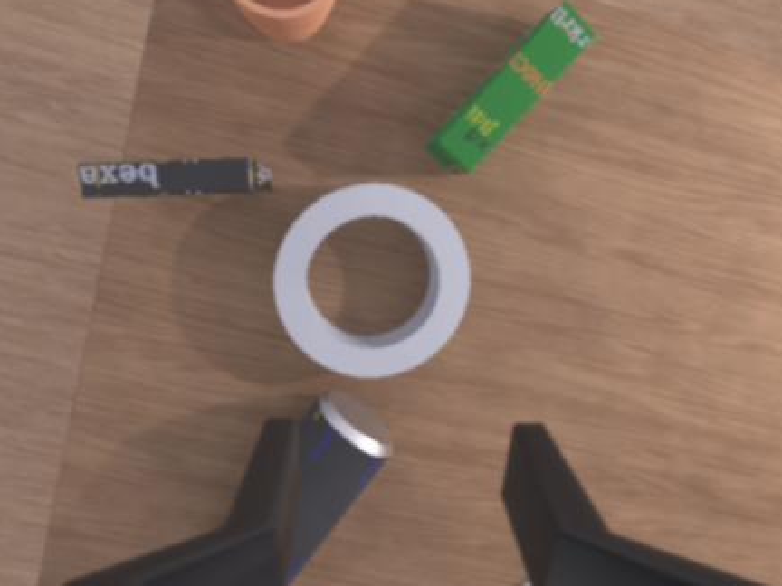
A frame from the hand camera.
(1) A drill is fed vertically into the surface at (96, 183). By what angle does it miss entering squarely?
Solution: ~0 deg
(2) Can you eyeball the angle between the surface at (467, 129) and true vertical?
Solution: ~90 deg
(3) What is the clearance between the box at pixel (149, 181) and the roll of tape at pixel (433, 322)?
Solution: ~0.02 meters
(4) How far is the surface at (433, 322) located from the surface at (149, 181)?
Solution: ~0.16 meters
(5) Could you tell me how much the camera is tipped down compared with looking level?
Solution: ~75 deg
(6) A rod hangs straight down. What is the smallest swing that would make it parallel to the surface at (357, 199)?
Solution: ~90 deg
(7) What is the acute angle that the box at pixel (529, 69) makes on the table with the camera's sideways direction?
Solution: ~47 deg
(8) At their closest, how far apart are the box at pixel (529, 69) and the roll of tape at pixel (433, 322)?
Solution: ~0.02 meters
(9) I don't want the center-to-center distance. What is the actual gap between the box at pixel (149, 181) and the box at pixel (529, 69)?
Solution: ~0.09 meters
